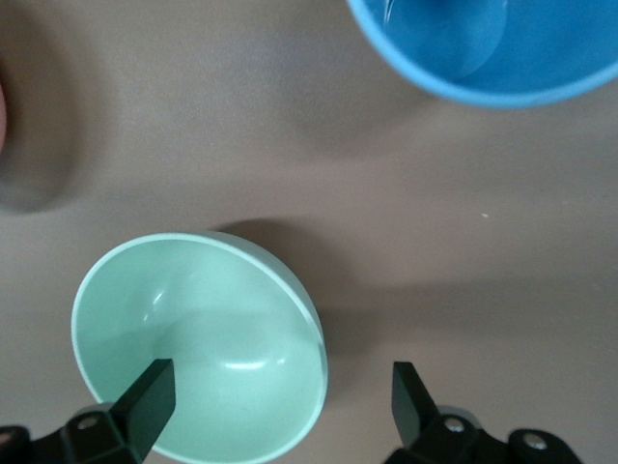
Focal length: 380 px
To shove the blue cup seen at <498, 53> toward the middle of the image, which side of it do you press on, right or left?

right

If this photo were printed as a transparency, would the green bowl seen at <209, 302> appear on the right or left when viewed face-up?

left

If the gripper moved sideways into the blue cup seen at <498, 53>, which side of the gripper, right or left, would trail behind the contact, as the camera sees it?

left

